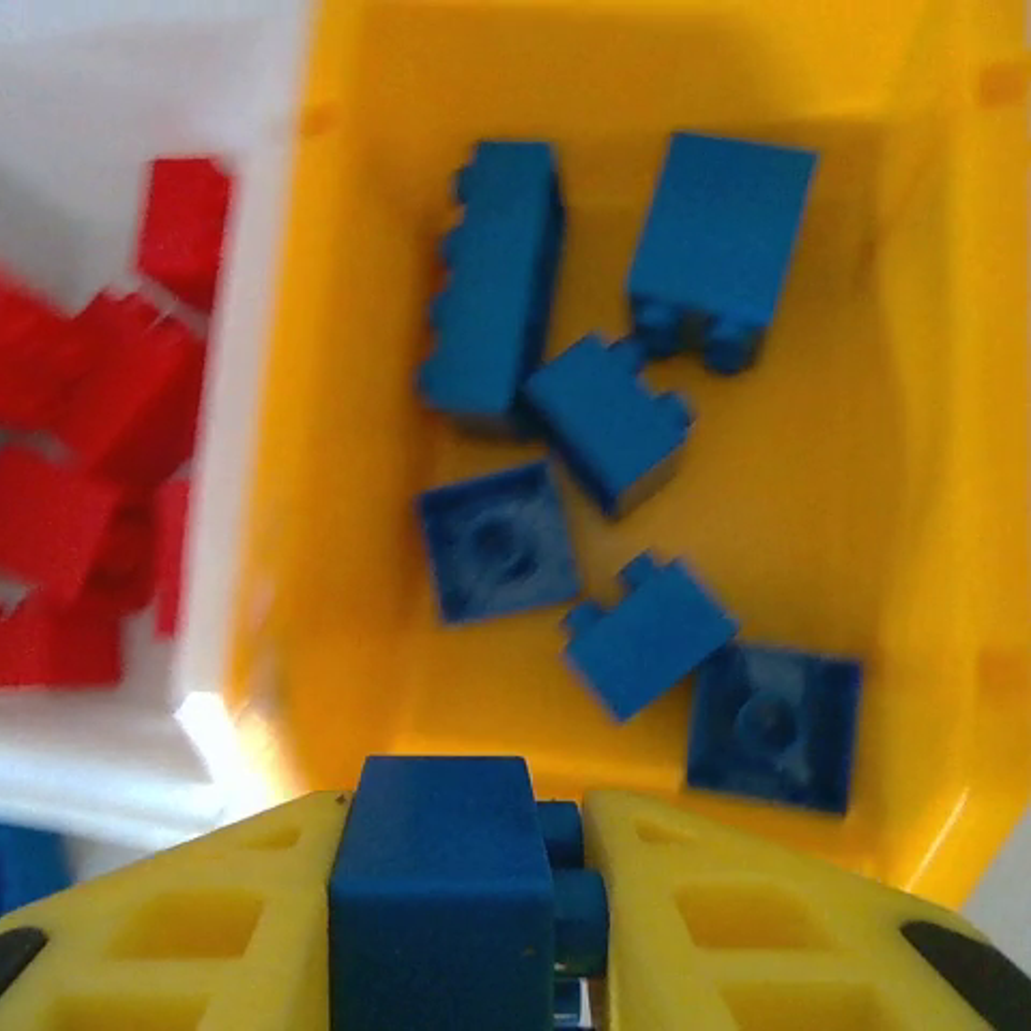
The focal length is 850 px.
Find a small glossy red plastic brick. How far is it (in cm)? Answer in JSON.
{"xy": [190, 198], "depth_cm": 21.4}
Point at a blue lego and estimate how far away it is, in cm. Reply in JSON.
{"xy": [709, 267], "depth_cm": 17.6}
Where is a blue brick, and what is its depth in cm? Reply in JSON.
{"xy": [776, 709], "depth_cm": 17.0}
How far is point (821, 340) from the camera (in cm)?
20.0
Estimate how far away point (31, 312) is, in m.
0.189
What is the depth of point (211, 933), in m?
0.071
